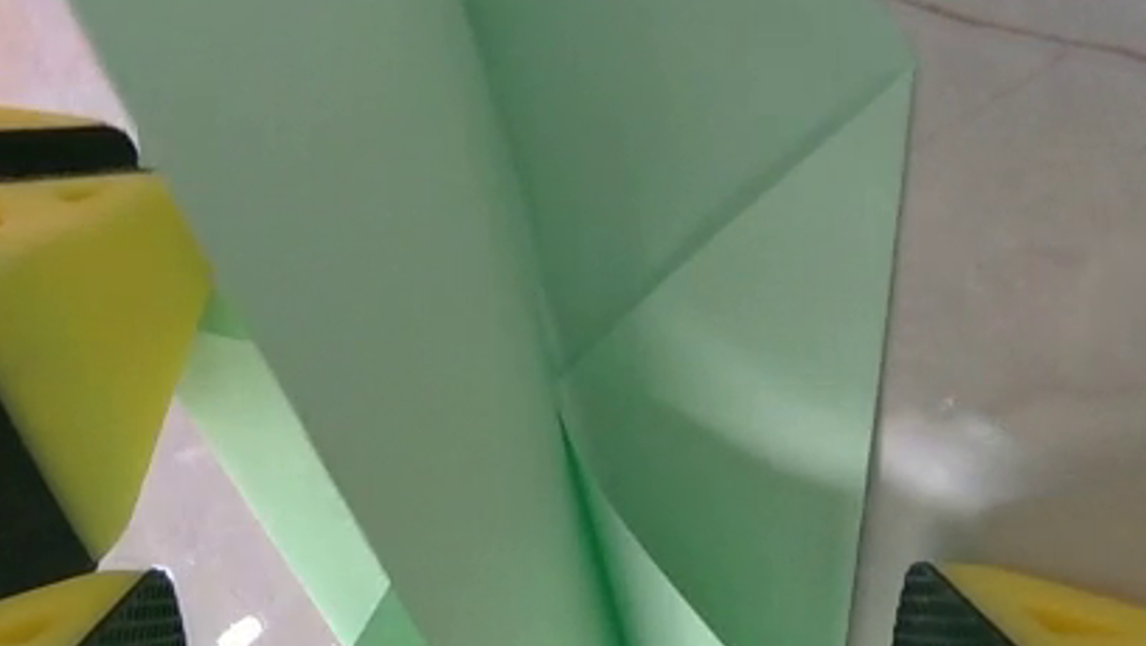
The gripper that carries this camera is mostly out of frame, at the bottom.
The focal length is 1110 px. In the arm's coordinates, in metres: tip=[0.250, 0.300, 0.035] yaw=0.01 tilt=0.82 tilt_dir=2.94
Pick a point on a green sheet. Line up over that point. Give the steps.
Green sheet: at (512, 85)
Where the gripper would land: (726, 502)
Error right in the picture: about -0.028 m
Error up in the picture: about 0.038 m
Picture right, in the arm's axes = (cos(yaw), sin(yaw)) = (cos(0.01), sin(0.01)) = (1.000, 0.010)
Picture up, in the arm's axes = (-sin(yaw), cos(yaw)) = (-0.010, 1.000)
Move = error right * picture right + error up * picture up = -0.028 * (1.000, 0.010) + 0.038 * (-0.010, 1.000) = (-0.028, 0.038) m
Goal = tip + move = (0.250, 0.300) + (-0.028, 0.038) = (0.222, 0.338) m
Length of the move = sqrt((-0.028)^2 + 0.038^2) = 0.047 m
Lined up to begin with (within 0.02 m)? 0.047 >= 0.02, so no
